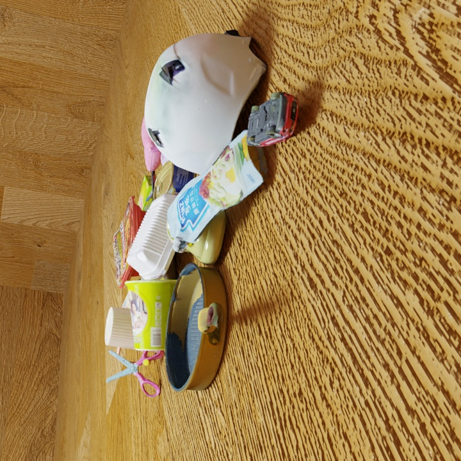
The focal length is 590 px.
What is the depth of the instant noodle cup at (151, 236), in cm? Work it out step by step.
Edges: (176, 195), (141, 277)
True size: about 16.8 cm
Size in the image = sqrt((176 - 141)^2 + (277 - 195)^2) = 89 px
Distance from the camera = focal length * true size / size in the image = 590 * 16.8 / 89 = 111.4 cm
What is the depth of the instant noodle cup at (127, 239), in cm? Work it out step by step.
Edges: (133, 196), (121, 288)
True size: about 21.8 cm
Size in the image = sqrt((133 - 121)^2 + (288 - 196)^2) = 93 px
Distance from the camera = focal length * true size / size in the image = 590 * 21.8 / 93 = 138.3 cm
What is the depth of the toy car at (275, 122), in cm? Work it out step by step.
Edges: (273, 93), (273, 144)
True size: about 6.2 cm
Size in the image = 144 - 93 = 51 px
Distance from the camera = focal length * true size / size in the image = 590 * 6.2 / 51 = 71.7 cm
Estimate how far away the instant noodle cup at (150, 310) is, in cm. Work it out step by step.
Edges: (150, 280), (150, 350)
True size: about 12.6 cm
Size in the image = 350 - 280 = 70 px
Distance from the camera = focal length * true size / size in the image = 590 * 12.6 / 70 = 106.2 cm
